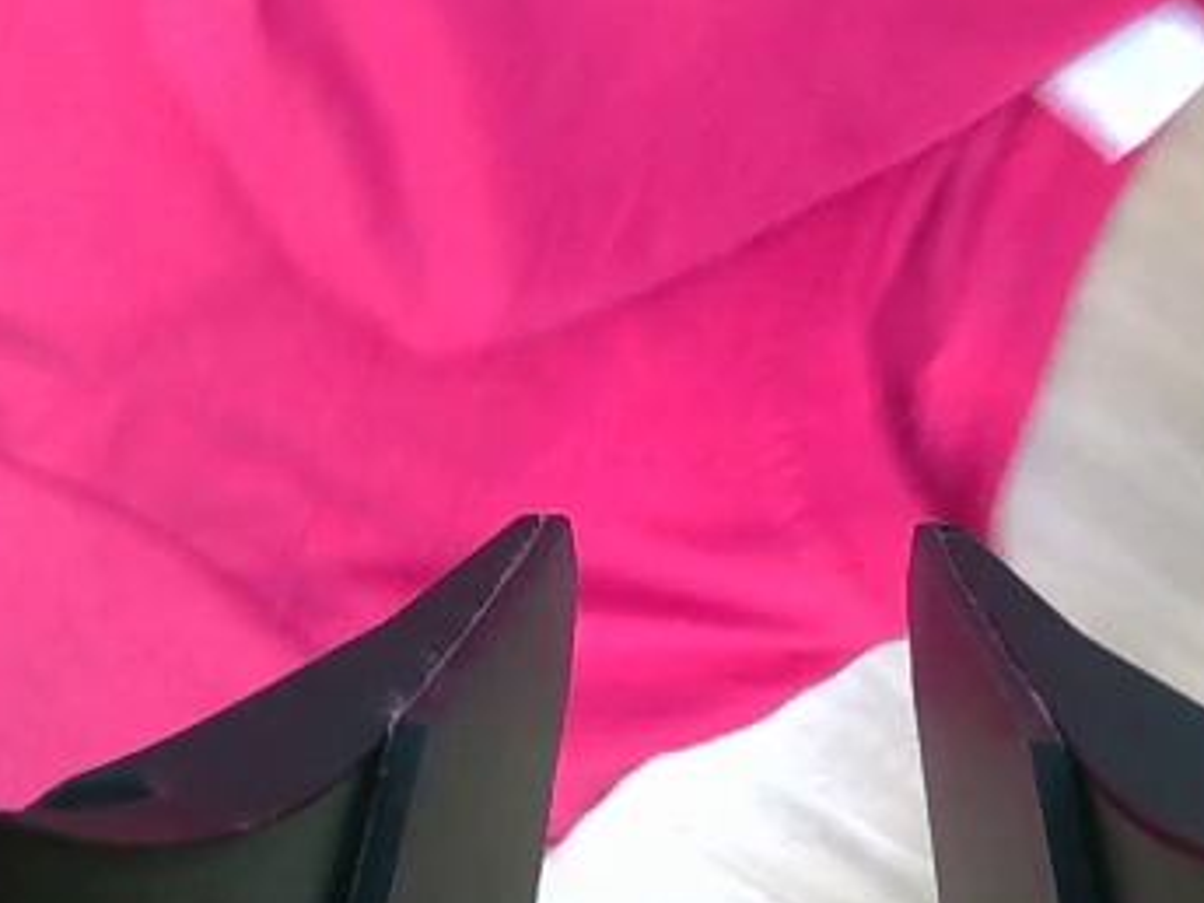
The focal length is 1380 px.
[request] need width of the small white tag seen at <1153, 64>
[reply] 2.0cm
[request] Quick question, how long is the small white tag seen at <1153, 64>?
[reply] 3.2cm
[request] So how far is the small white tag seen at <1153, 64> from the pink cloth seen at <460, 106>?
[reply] 13.4cm
